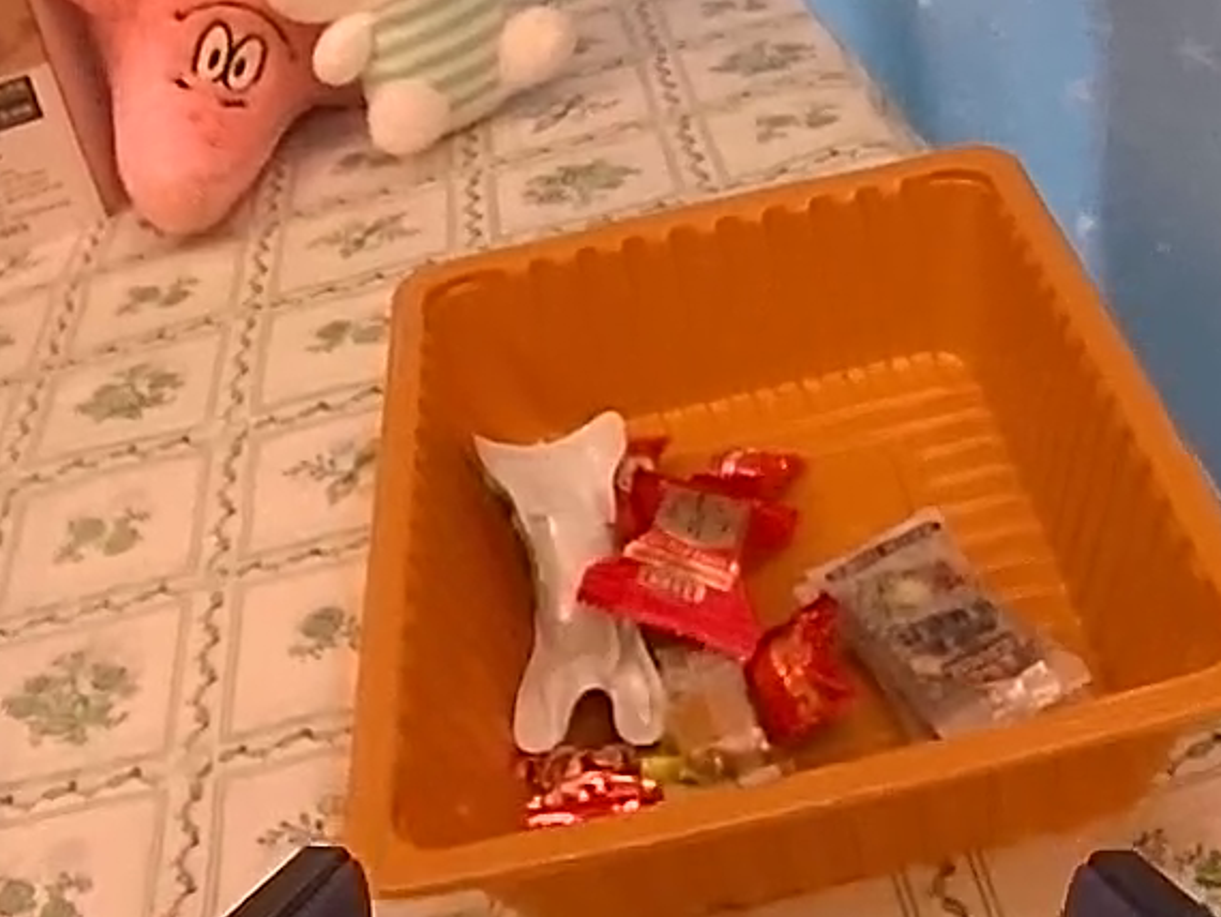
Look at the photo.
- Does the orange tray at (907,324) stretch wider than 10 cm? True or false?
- true
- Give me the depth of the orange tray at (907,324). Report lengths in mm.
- Roughly 549 mm.
